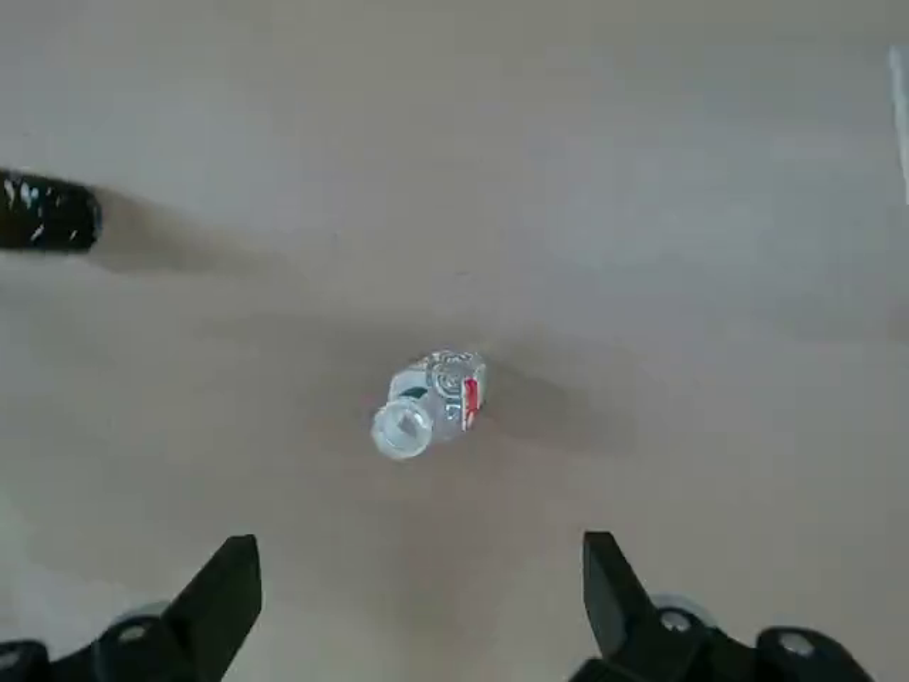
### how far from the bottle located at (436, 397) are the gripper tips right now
23.4 centimetres

